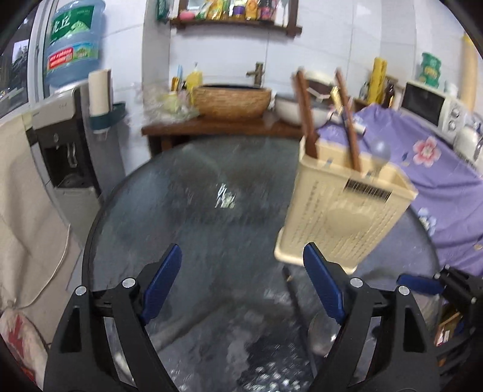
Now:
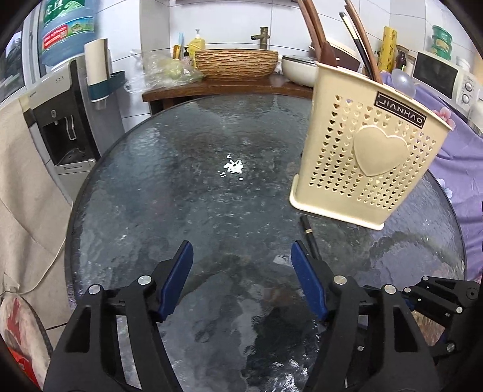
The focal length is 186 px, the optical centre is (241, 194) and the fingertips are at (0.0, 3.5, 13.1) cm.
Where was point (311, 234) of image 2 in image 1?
[290, 282]
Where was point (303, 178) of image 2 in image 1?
[286, 236]
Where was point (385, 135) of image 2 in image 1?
[352, 212]
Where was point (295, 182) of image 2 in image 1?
[280, 236]
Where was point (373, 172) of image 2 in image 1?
[343, 233]
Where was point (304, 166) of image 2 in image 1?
[286, 228]
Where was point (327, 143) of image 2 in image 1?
[305, 214]
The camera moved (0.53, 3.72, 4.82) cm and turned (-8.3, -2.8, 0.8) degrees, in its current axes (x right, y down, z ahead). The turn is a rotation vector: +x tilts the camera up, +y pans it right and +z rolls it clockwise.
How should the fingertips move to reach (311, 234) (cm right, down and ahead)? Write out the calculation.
Match in image 1: (290, 282)
Lens distortion: too large to triangulate
Depth ≈ 18.2 cm
Right of the camera ≈ 7.3 cm
Down from the camera ≈ 4.2 cm
From the fingertips = (right, down, depth) - fingertips = (7.3, 4.2, 18.2) - (0.0, 3.5, 13.1) = (7.3, 0.7, 5.1) cm
Between the fingers? no
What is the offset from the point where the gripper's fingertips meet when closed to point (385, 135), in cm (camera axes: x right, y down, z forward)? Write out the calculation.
Match in image 1: (352, 212)
Lens distortion: too large to triangulate
Depth ≈ 11.2 cm
Right of the camera ≈ 11.8 cm
Down from the camera ≈ -4.9 cm
From the fingertips = (right, down, depth) - fingertips = (11.8, -4.9, 11.2) - (0.0, 3.5, 13.1) = (11.8, -8.4, -1.9) cm
Between the fingers? no
